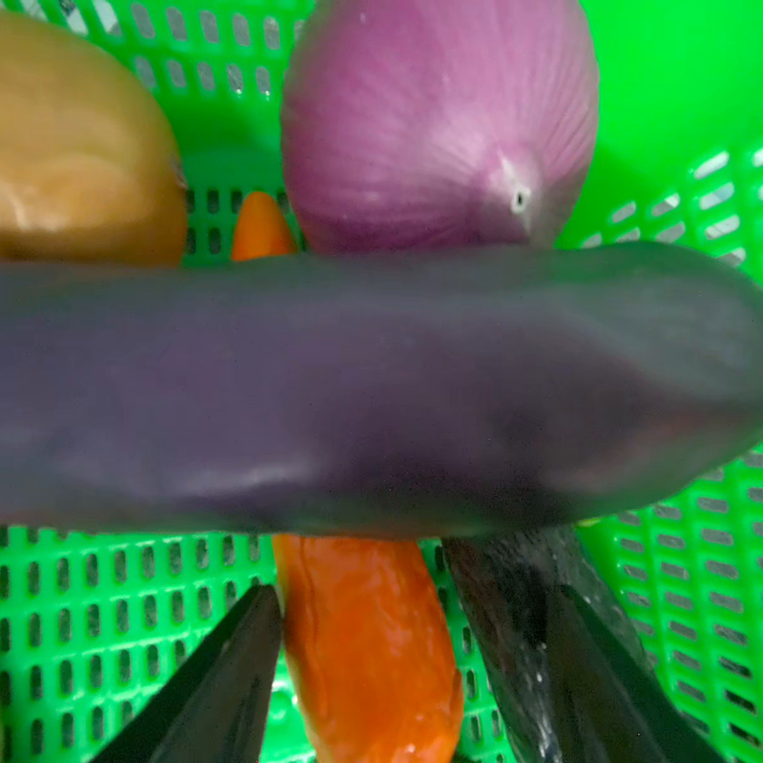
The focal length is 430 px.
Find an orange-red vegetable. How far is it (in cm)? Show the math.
Position in the image: (371, 647)
Endpoints: (286, 658), (450, 638)
Size in the image = √((450 - 286)² + (658 - 638)²) = 165 px
Physical size ≈ 3.4 cm
Depth = focal length · physical size / size in the image = 430 · 3.4 / 165 = 8.9 cm
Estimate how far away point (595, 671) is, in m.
0.067
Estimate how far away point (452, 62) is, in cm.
7.1
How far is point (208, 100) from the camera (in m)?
0.112
